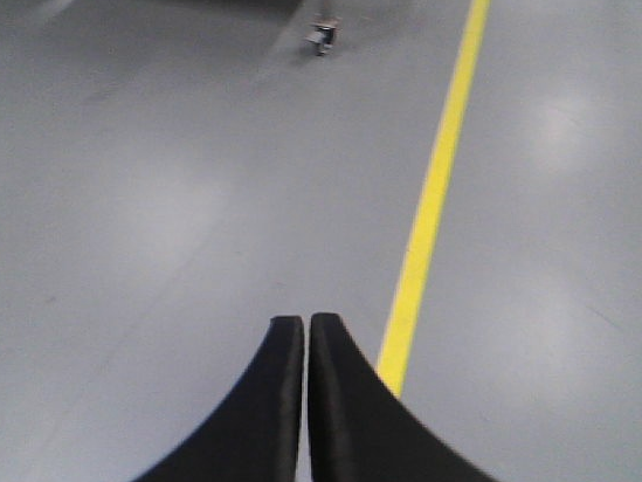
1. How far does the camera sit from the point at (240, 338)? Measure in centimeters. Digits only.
124.6
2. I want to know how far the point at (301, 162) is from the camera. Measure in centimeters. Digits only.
160.4
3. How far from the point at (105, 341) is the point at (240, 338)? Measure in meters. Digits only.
0.285
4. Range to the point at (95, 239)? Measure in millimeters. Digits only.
1423
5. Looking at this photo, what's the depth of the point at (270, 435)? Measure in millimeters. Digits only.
75
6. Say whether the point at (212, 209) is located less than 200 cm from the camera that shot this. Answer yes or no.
Yes
